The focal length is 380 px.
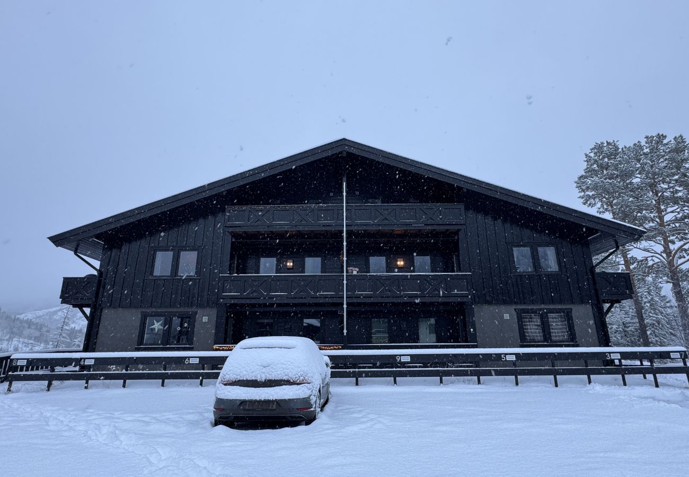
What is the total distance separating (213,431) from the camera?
606 centimetres

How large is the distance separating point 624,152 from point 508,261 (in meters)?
20.9

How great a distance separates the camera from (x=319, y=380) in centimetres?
691

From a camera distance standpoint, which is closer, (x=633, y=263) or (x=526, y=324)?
(x=526, y=324)

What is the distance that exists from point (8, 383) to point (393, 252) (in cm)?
1623

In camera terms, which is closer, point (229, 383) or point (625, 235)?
point (229, 383)

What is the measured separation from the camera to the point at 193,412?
7.72 meters

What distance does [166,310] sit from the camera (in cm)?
1780

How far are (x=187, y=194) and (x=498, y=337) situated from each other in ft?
53.2

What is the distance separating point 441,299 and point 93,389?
45.1ft

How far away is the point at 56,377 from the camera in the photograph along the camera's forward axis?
11.6 meters

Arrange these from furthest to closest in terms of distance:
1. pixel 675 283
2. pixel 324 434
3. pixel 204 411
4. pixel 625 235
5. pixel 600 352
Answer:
1. pixel 675 283
2. pixel 625 235
3. pixel 600 352
4. pixel 204 411
5. pixel 324 434

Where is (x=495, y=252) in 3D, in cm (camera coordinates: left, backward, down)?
(-734, -1831, 66)

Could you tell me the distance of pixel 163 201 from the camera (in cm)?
1827

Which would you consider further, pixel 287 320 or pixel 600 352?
pixel 287 320

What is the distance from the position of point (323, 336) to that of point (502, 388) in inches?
422

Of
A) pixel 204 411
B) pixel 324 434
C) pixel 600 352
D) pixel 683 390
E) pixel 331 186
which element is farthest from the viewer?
pixel 331 186

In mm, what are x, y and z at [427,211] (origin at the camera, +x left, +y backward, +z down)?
(-4140, -18781, -1362)

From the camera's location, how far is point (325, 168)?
830 inches

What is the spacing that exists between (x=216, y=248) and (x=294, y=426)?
13693mm

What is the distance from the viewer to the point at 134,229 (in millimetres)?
18875

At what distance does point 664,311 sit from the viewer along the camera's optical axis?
3353 cm

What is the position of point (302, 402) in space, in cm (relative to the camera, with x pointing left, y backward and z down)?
(69, -612, 266)
